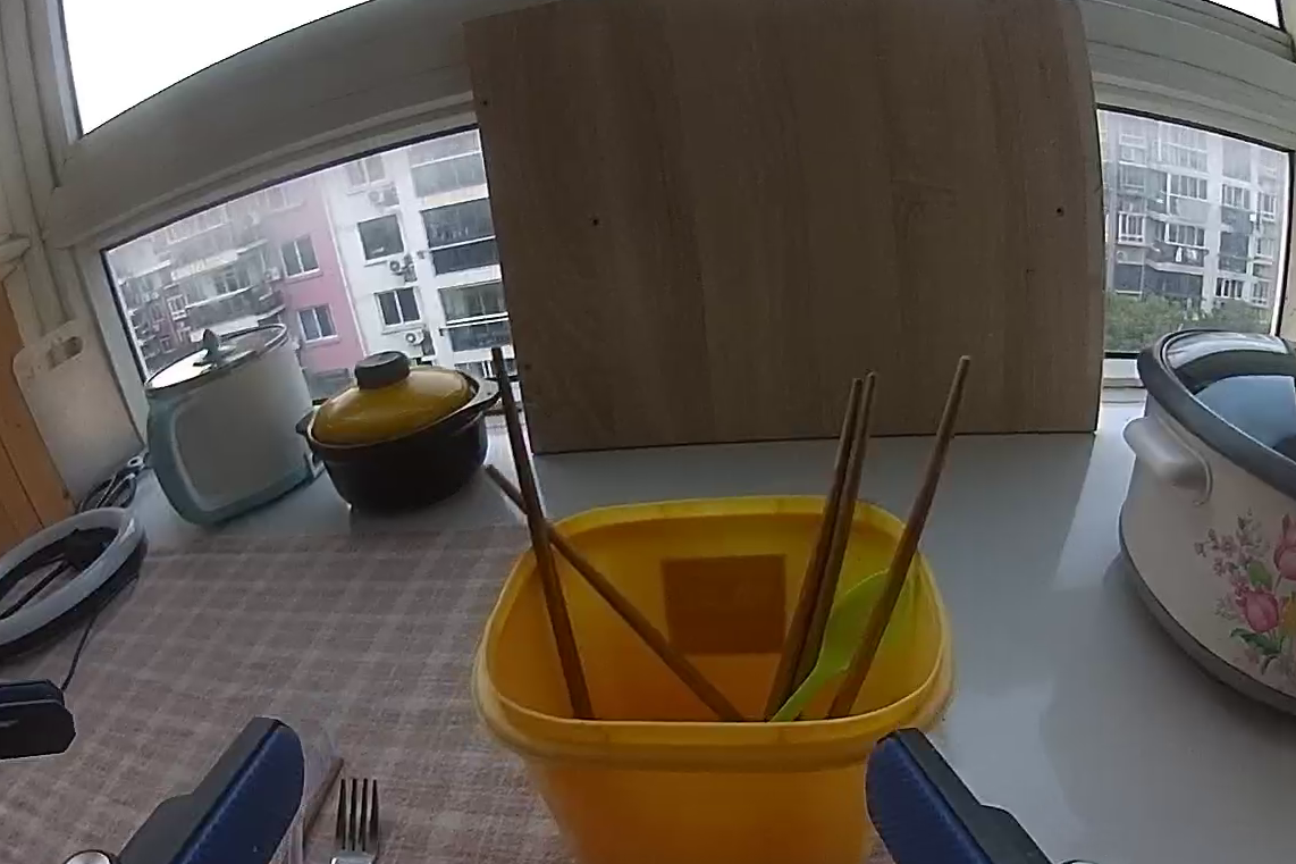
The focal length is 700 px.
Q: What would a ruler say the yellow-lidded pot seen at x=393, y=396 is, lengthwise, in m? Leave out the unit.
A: 0.134
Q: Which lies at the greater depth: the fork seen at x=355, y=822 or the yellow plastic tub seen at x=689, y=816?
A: fork
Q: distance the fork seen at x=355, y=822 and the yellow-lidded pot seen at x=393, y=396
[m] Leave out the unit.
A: 0.365
